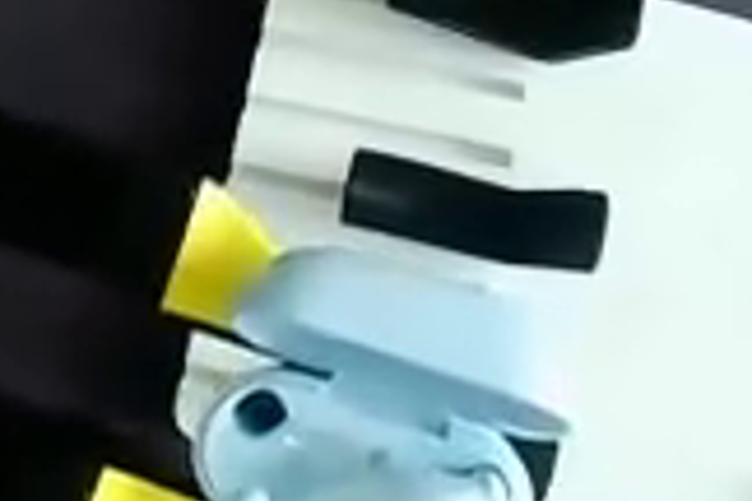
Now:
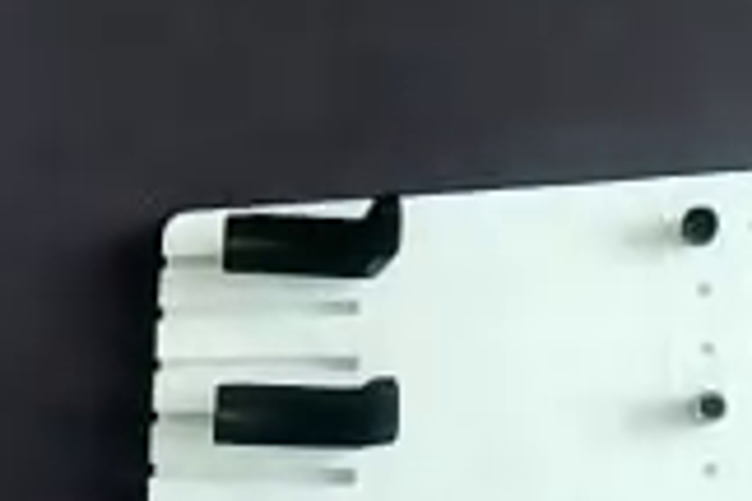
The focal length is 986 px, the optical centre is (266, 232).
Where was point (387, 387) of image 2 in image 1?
[590, 201]
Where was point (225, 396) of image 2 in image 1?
[361, 165]
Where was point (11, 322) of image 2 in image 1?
[37, 10]
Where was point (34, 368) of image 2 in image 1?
[61, 75]
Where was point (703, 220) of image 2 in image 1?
out of view
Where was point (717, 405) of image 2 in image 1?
out of view
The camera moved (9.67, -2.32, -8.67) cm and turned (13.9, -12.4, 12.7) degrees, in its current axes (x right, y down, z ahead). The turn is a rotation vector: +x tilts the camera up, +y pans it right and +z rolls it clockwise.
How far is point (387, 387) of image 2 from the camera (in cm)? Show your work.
Same point in image 1: (590, 201)
Lens distortion: too large to triangulate
Depth by eye ≈ 29.8 cm
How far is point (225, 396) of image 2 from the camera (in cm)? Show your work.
Same point in image 1: (361, 165)
Lens distortion: small
Corrected for the turn = (361, 165) rotated by (-13.9, 12.4, -12.7) degrees = (595, 362)
Disparity in x = 595 - 225 = 370 px
Pixels from centre = 595 - 266 = 329 px
Depth = (focal length × move right - pixels from centre × move ahead) / disparity = (986 × 9.67 - 329 × (-8.67)) / 370 = (9534.62 - (-2852.43)) / 370 = 12387.05 / 370 = 33.5 cm
